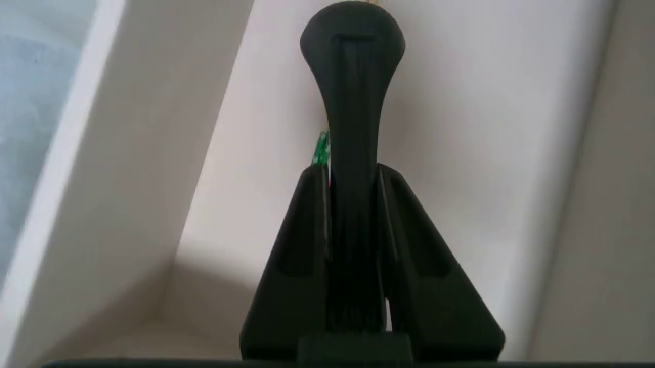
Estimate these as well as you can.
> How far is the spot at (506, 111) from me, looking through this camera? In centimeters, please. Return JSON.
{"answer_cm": 28.7}
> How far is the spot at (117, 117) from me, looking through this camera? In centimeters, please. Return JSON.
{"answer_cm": 21.7}
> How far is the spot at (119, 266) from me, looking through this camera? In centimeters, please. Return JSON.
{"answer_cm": 25.9}
